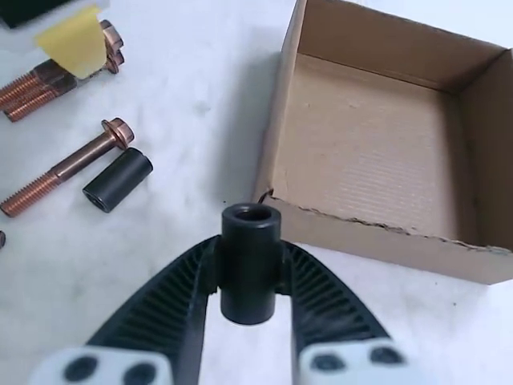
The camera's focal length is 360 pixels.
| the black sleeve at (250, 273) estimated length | 43 millimetres |
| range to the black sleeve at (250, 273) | 121 millimetres |
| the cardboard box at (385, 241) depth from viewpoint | 187 millimetres |
